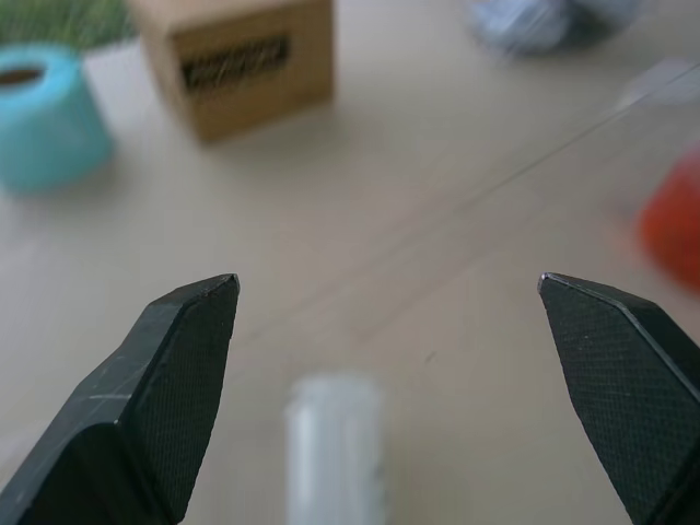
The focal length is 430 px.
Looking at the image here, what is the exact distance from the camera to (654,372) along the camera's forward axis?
0.06 m

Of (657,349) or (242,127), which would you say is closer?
(657,349)

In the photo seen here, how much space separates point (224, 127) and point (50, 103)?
0.357 ft

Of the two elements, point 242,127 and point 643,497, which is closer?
point 643,497

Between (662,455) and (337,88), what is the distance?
379 millimetres

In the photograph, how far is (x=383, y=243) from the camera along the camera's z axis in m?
0.27

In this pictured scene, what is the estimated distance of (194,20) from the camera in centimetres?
27.5

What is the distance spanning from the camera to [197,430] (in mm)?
73

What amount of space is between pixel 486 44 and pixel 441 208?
0.26 metres

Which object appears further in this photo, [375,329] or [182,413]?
[375,329]

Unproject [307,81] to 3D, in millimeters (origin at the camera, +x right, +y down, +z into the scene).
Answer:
(-32, -143, 338)

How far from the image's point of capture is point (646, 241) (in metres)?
0.26

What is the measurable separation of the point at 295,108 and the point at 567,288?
0.30 m

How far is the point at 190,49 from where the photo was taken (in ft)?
0.92

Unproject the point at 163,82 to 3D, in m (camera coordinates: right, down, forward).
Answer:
(-0.142, -0.140, 0.330)

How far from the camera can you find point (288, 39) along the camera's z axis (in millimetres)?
308

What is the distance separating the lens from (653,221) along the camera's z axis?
10.24 inches

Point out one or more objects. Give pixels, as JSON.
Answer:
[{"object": "syringe", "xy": [334, 447]}]
